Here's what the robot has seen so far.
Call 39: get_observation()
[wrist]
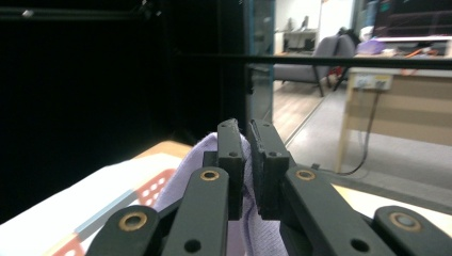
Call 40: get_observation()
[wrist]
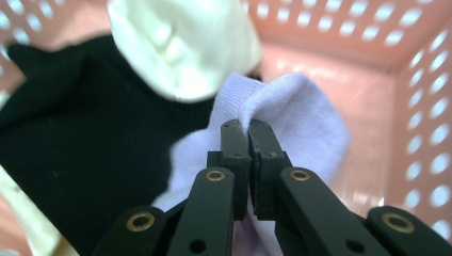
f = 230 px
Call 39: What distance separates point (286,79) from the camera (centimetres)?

It's about 330 cm away.

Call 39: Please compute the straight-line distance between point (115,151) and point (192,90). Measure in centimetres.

Close to 59 cm.

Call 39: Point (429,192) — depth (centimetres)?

138 cm, roughly.

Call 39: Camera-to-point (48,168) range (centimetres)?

Depth: 105 cm.

